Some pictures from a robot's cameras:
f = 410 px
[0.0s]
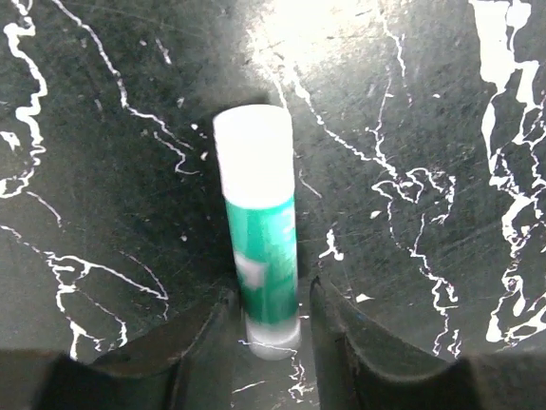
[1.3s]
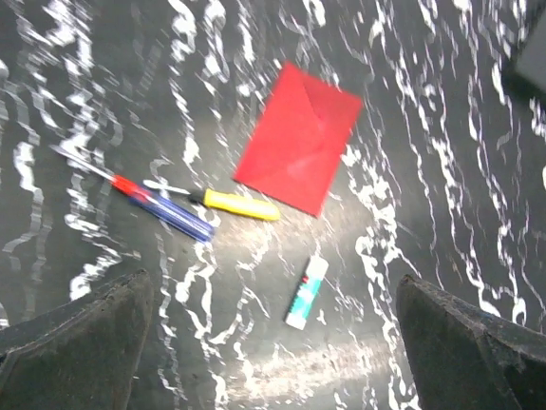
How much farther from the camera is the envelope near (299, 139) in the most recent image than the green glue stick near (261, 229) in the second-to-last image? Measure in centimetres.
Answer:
37.7
